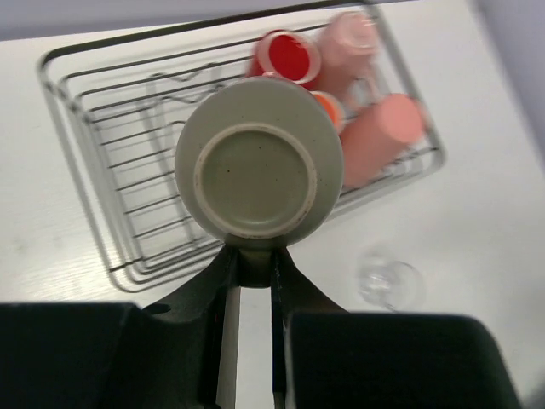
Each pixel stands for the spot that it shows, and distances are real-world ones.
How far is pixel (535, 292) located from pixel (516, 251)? 7.3 cm
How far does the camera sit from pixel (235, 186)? 11.3 cm
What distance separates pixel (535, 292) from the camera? 55.3 cm
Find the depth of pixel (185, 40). 47.7 cm
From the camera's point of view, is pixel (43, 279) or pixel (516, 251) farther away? pixel (516, 251)
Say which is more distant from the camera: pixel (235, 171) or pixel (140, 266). pixel (140, 266)
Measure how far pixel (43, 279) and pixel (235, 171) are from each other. 37.6 cm
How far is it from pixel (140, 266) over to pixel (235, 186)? 33.7 cm
